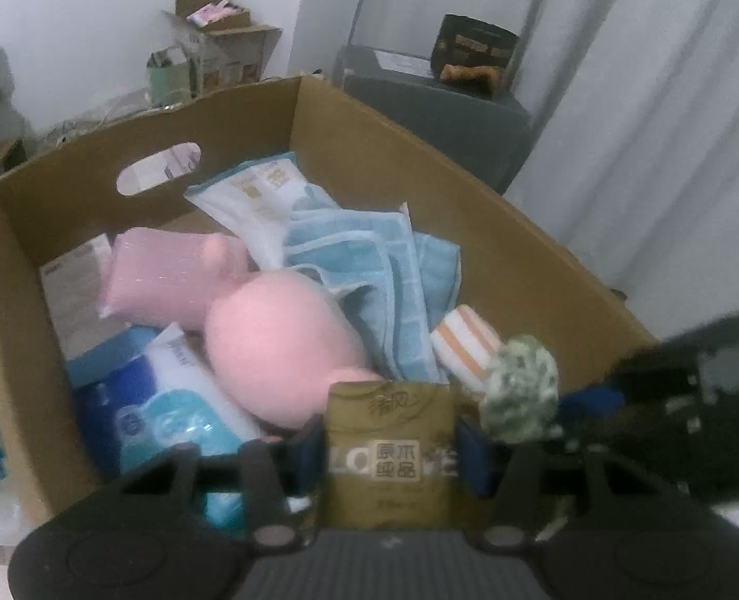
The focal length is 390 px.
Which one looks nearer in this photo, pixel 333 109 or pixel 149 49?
pixel 333 109

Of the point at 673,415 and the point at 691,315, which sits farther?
the point at 691,315

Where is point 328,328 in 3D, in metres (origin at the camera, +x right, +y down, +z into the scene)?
(-0.019, 0.013, 0.178)

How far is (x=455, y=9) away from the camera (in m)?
0.979

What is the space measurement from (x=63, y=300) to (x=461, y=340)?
0.288 metres

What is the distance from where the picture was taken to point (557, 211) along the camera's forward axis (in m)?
1.070

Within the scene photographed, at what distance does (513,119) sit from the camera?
96.1 cm

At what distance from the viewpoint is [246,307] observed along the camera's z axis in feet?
0.591

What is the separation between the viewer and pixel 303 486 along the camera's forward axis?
96 mm

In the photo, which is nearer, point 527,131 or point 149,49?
point 527,131

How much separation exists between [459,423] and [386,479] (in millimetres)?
32

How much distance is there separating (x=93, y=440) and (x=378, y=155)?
287 mm

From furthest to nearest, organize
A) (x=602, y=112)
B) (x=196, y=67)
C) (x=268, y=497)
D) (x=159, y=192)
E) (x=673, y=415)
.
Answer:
(x=196, y=67), (x=602, y=112), (x=159, y=192), (x=673, y=415), (x=268, y=497)

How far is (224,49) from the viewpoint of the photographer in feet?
3.886

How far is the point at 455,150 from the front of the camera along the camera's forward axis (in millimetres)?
1051

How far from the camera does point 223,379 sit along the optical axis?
18.3 cm

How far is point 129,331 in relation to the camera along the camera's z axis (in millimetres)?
212

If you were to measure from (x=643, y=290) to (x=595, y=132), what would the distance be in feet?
1.708

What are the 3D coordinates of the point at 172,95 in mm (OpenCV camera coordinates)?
(-803, -848, 1271)

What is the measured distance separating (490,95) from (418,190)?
0.859m

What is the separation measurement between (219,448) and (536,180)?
1.170 metres

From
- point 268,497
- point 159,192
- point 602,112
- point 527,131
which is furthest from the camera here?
point 527,131

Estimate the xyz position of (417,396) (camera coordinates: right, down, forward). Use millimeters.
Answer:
(17, 35, 136)
